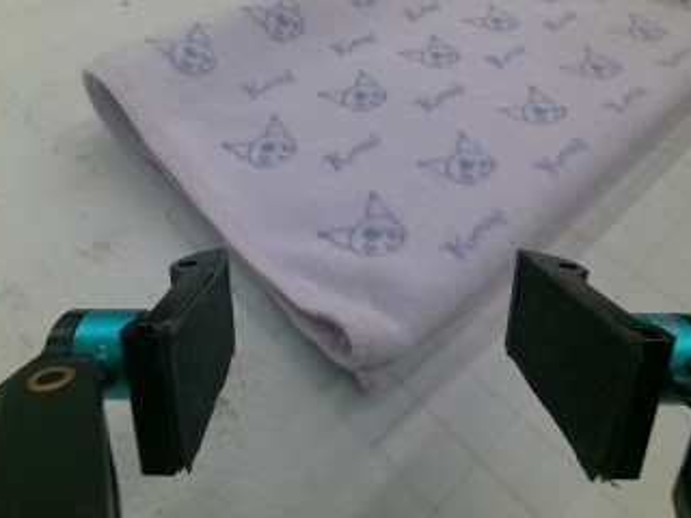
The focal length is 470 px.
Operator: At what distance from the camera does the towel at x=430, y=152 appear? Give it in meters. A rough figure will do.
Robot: 0.20 meters
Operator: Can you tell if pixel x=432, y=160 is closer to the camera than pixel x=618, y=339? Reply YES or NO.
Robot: NO
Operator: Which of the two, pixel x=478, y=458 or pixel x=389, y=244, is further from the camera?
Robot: Pixel x=389, y=244
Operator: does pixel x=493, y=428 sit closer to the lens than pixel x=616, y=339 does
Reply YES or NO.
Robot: NO
